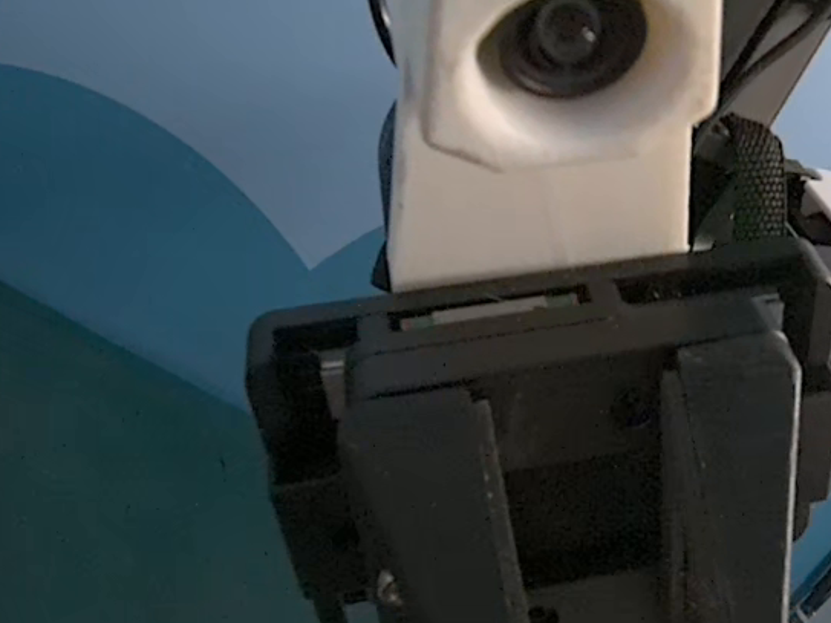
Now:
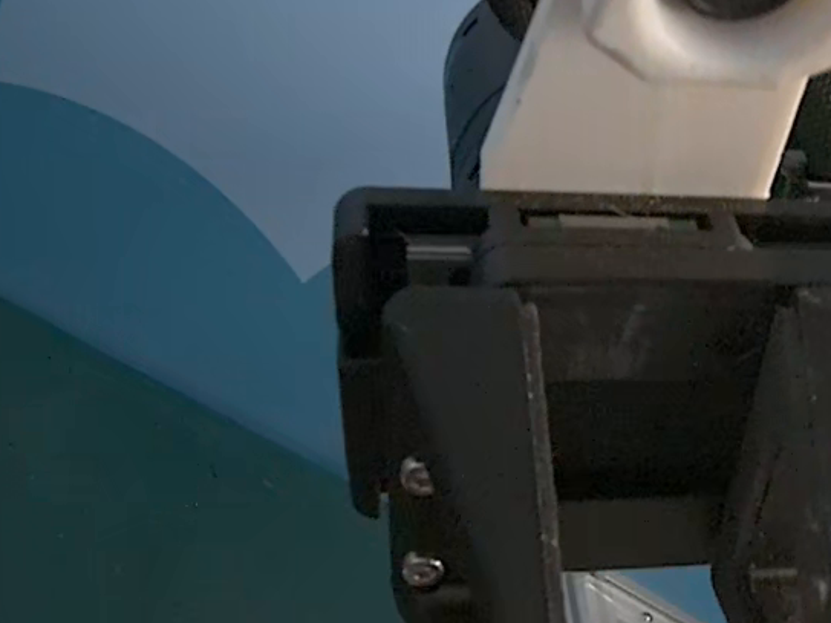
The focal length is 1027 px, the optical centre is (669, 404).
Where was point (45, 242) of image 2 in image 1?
[48, 227]
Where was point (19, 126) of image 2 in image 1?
[22, 108]
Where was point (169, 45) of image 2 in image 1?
[176, 26]
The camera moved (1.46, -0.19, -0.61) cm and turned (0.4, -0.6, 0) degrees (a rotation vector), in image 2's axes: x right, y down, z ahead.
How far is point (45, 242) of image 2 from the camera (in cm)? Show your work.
In image 1: (48, 227)
Lens distortion: small, but non-square pixels can throw off triangulation
Depth ≈ 60.4 cm
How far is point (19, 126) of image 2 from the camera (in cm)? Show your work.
In image 1: (22, 108)
Lens distortion: small, but non-square pixels can throw off triangulation
Depth ≈ 57.1 cm
